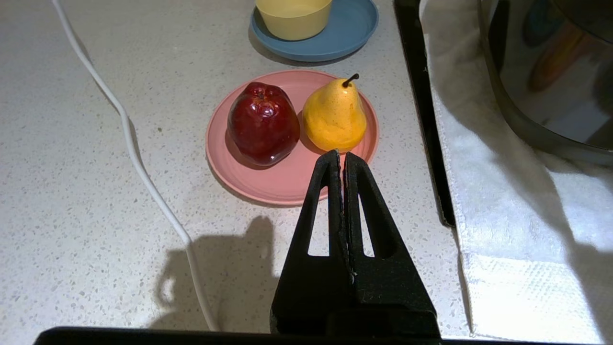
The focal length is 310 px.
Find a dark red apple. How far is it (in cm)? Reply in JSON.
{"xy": [262, 123], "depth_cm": 28.2}
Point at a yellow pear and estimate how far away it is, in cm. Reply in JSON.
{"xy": [334, 117], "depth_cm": 30.2}
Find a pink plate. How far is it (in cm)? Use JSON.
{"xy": [267, 185], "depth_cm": 32.4}
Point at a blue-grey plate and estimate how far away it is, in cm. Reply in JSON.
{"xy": [352, 29], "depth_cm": 47.6}
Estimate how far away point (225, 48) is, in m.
0.458
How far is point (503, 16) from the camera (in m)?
0.315
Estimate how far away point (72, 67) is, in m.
0.437
